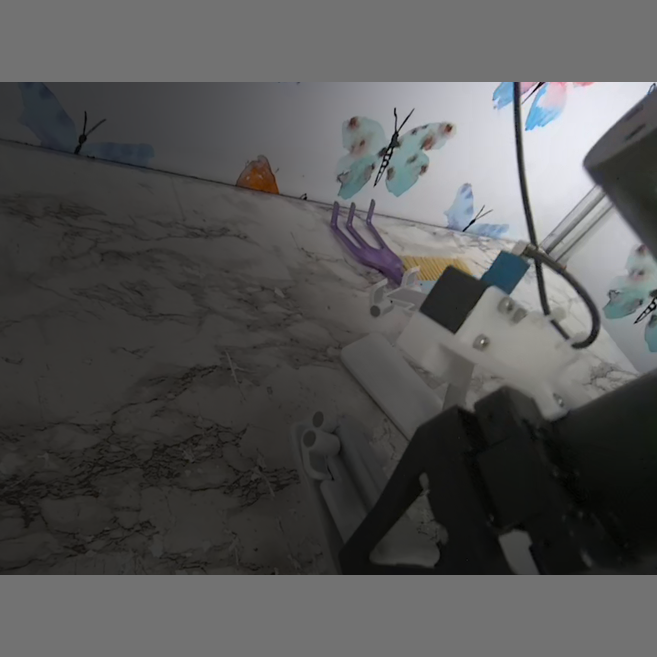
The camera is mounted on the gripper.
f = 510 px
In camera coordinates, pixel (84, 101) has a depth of 19.0 inches.
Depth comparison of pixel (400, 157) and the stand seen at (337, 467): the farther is pixel (400, 157).
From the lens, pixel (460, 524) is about 6.9 inches away.
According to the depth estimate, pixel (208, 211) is 20.6 inches from the camera.
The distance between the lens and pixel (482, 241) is 31.6 inches.
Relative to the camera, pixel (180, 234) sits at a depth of 18.7 inches.
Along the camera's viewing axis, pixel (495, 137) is 29.5 inches out.
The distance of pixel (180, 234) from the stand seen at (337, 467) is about 11.9 inches.
